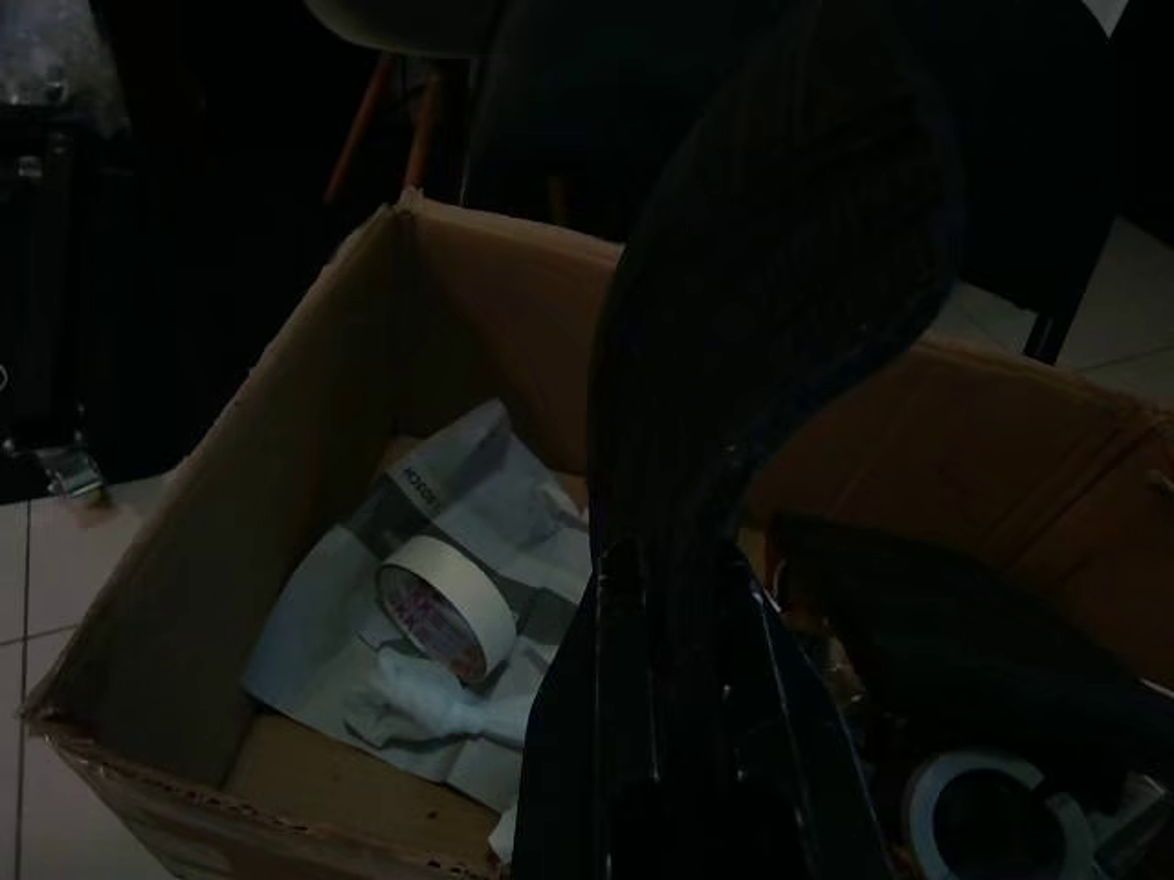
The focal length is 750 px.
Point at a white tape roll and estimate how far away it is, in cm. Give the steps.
Position in the image: (437, 594)
Opposite edges: (394, 553), (502, 660)
Span in the image = sqrt((502 - 394)^2 + (660 - 553)^2) = 152 px
Physical span: about 7.4 cm
Depth = focal length * physical span / span in the image = 750 * 7.4 / 152 = 36.5 cm
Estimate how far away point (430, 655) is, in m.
0.378
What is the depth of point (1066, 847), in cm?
29.7
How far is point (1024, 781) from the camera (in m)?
0.308
